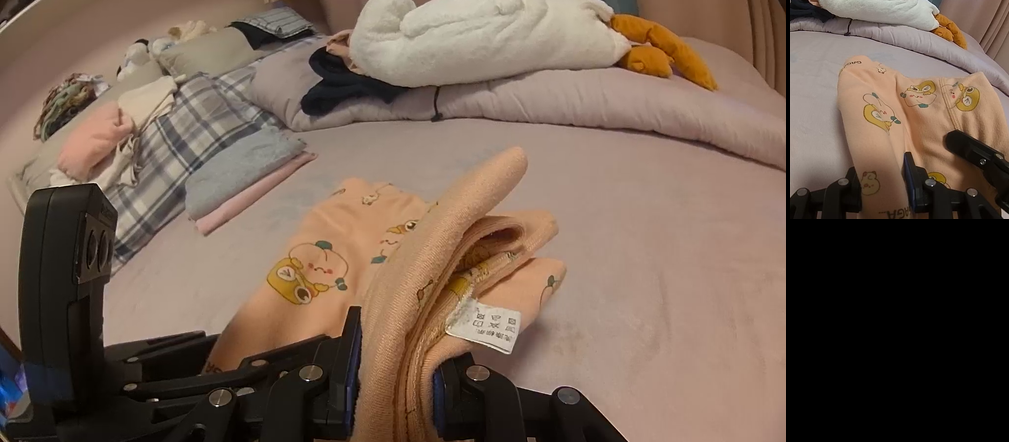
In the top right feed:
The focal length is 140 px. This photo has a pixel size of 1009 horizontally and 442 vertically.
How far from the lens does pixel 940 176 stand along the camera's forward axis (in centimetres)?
10.4

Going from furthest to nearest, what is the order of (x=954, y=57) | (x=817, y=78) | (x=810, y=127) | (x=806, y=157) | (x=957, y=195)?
(x=954, y=57) → (x=817, y=78) → (x=810, y=127) → (x=806, y=157) → (x=957, y=195)

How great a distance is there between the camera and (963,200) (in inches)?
2.45

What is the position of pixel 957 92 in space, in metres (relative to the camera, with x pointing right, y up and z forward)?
(0.057, 0.018, 0.129)

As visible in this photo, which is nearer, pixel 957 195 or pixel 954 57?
pixel 957 195

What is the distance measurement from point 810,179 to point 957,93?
181mm

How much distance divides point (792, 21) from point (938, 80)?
580 millimetres

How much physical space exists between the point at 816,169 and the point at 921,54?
486mm

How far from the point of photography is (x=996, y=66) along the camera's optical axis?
73.6 centimetres

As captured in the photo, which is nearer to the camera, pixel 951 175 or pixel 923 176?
pixel 923 176

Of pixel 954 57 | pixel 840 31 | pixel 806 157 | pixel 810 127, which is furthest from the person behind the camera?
pixel 954 57

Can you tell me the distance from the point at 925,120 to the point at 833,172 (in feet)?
0.380

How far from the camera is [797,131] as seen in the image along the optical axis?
5.82 inches

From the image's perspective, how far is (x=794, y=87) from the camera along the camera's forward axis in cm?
19.7

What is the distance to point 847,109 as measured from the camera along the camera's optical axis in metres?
0.100

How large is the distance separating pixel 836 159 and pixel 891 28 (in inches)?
18.16

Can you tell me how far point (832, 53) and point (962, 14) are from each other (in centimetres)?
124.8

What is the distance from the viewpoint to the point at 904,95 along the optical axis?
0.150 m

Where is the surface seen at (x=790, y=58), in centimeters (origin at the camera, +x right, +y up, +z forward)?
(-26.6, 13.6, 25.1)

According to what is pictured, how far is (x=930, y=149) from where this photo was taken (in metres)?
0.115

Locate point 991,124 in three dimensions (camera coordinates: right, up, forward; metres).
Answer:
(0.080, -0.011, 0.101)

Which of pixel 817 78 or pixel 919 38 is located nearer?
pixel 817 78

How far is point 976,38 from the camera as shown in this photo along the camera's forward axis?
113.2cm
